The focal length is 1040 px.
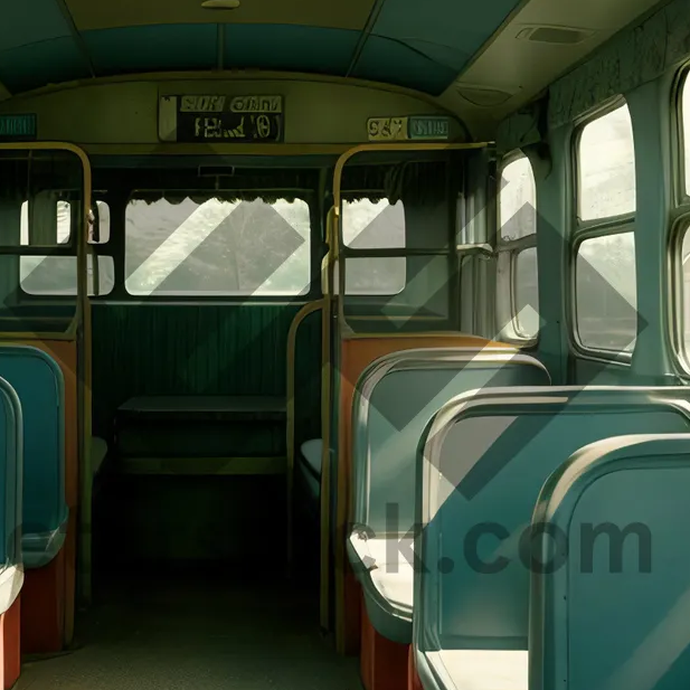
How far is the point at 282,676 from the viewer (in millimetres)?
3762

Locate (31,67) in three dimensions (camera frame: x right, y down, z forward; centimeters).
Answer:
(-150, -132, 492)

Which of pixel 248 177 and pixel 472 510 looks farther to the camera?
pixel 248 177

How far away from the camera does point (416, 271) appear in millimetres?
5692

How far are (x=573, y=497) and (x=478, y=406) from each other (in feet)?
2.79

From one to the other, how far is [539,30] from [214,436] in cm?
254

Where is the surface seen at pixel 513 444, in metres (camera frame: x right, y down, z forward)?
(0.41, 0.24, 2.54)

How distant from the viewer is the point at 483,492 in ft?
8.28

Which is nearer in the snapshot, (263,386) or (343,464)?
(343,464)

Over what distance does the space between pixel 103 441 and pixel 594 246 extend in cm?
260

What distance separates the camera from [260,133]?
548cm

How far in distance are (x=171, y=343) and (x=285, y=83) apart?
1538 millimetres

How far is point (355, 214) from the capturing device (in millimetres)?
5579

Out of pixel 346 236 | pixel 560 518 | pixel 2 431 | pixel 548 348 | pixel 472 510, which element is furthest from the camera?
pixel 346 236

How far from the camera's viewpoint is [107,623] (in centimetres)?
437

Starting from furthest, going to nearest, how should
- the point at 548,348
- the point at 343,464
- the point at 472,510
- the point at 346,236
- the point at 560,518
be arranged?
the point at 346,236
the point at 548,348
the point at 343,464
the point at 472,510
the point at 560,518

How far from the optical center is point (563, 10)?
373 centimetres

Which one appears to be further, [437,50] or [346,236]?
[346,236]

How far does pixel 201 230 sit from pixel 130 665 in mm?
2616

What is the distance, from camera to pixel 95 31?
4496 mm

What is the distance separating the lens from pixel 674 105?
139 inches

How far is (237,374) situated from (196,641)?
1906 millimetres

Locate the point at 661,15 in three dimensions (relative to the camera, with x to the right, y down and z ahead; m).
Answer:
(1.08, -1.13, 3.56)
